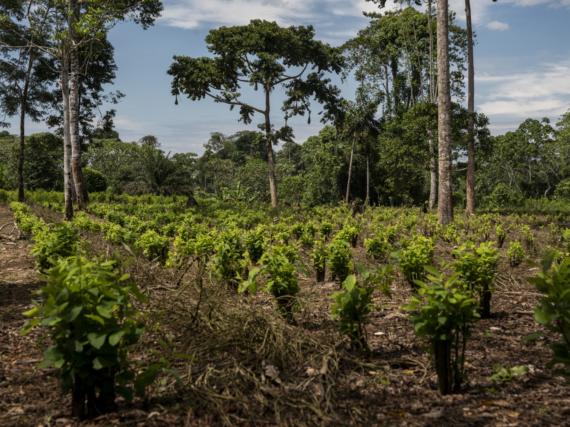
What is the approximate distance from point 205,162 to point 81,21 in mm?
43528

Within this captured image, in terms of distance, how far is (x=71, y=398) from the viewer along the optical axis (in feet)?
7.64

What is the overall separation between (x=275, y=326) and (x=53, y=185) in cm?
3178

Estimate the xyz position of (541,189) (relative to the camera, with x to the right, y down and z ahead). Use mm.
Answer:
(22296, -2072, 34176)

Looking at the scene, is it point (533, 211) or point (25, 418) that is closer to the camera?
point (25, 418)

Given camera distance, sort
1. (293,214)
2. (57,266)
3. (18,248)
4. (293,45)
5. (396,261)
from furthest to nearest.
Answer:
(293,45) > (293,214) > (18,248) > (396,261) > (57,266)

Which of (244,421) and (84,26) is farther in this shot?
(84,26)

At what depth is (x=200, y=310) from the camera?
3511mm

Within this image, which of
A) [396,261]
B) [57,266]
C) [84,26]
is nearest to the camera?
[57,266]

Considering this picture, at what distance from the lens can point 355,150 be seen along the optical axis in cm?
3079

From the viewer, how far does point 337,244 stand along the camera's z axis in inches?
191

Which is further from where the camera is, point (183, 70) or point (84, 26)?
point (183, 70)

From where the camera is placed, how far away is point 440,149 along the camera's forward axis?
1130 centimetres

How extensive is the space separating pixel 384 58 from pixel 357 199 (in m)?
16.6

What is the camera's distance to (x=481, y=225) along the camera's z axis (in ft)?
34.1

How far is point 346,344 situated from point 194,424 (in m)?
1.42

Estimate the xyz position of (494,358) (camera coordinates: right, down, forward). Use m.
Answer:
(1.61, 1.12, 3.01)

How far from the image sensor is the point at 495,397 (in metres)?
2.47

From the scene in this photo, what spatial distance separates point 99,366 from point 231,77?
22.8 metres

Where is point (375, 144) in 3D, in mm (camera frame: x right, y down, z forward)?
(6800, -5160, 29256)

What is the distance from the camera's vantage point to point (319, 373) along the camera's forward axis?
2679 millimetres

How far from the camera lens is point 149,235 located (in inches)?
255

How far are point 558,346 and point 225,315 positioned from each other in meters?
2.40
